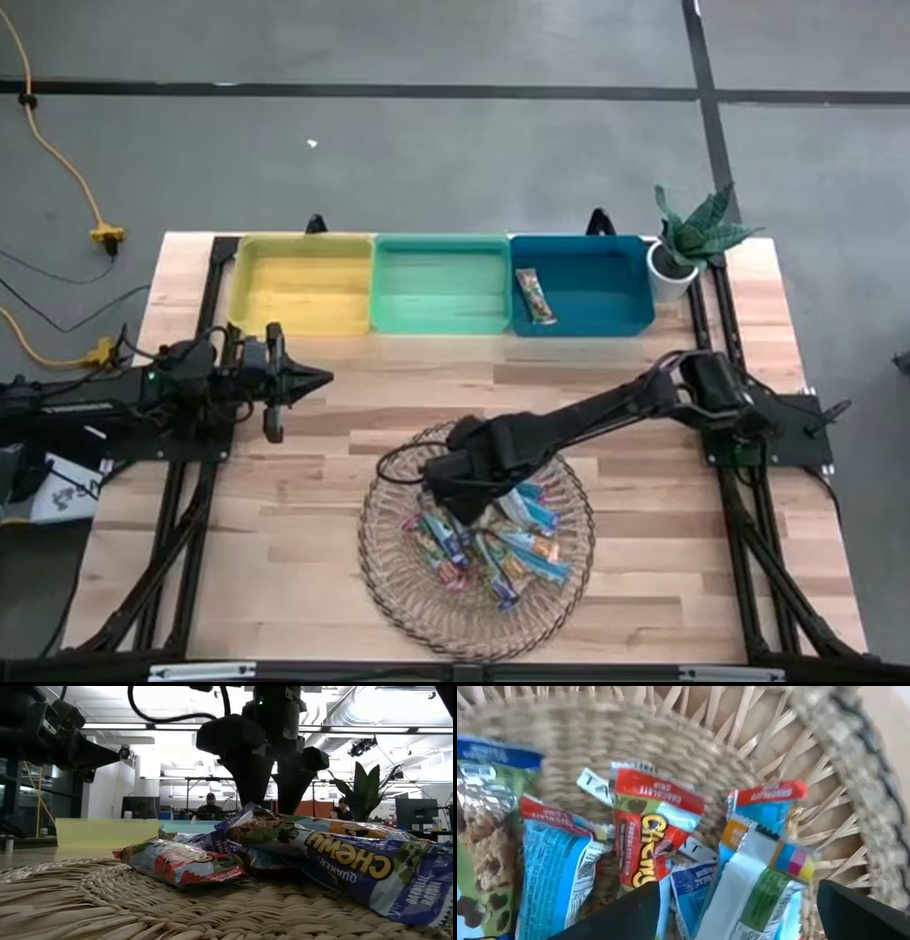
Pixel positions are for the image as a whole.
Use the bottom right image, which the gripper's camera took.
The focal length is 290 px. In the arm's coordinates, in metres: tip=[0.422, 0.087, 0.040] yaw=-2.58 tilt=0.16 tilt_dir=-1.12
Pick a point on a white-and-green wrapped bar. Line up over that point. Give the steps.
White-and-green wrapped bar: pixel (748, 902)
Where the gripper would land: (738, 881)
Offset right in the picture ≈ 0.004 m
Offset up in the picture ≈ -0.008 m
Picture right, in the arm's axes = (cos(yaw), sin(yaw)) = (cos(-2.58), sin(-2.58)) = (-0.846, -0.533)
Picture up, in the arm's axes = (-sin(yaw), cos(yaw)) = (0.533, -0.846)
Move = offset right * picture right + offset up * picture up = 0.004 * (-0.846, -0.533) + (-0.008) * (0.533, -0.846) = (-0.008, 0.005) m
Target = tip + move = (0.422, 0.087) + (-0.008, 0.005) = (0.414, 0.092) m
Distance to move = sqrt((-0.008)^2 + 0.005^2) = 0.009 m
Lined up already (within 0.02 m)? 0.009 < 0.02, so yes
